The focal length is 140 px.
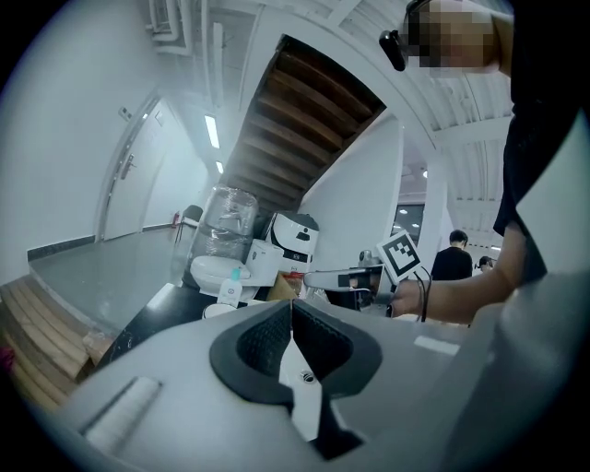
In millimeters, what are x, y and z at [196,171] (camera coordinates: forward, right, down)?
(3474, -2931, -1890)

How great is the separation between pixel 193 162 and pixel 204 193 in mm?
1606

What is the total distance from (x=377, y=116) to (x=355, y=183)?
0.861m

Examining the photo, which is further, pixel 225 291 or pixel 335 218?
pixel 335 218

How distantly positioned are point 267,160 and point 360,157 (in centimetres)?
130.8

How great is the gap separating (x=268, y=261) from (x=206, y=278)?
48.3 cm

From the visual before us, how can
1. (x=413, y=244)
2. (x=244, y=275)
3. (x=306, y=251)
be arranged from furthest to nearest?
(x=306, y=251) > (x=244, y=275) > (x=413, y=244)

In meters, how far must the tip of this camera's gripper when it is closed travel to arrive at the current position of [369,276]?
0.142

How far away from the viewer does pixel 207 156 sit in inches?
140.29

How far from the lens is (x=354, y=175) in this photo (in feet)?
5.062

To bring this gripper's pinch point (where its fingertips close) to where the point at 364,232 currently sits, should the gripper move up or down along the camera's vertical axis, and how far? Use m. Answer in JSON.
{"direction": "up", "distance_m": 0.072}

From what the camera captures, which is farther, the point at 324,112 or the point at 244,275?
the point at 324,112

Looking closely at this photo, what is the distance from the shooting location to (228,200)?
127.8 cm

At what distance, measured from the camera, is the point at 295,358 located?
28.2 centimetres

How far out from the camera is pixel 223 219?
1259 mm

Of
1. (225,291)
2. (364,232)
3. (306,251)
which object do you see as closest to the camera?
(225,291)

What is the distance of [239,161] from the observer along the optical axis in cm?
194.1

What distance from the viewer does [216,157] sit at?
3.534 meters

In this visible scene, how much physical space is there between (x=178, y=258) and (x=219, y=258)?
135.0 cm

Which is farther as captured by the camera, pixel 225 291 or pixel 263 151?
pixel 263 151

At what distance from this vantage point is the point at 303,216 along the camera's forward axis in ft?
5.346

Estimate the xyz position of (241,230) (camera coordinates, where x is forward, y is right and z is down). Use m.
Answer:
(1.331, -0.531, -0.038)

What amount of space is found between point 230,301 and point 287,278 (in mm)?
901

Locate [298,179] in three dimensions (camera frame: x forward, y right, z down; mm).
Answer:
(2163, 59, -899)

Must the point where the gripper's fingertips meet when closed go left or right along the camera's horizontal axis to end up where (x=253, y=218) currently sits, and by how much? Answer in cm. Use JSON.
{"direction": "left", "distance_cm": 45.0}

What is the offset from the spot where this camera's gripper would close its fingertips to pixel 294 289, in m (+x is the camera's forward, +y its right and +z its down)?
(1.047, -0.008, 0.417)

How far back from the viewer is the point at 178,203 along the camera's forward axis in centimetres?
304.2
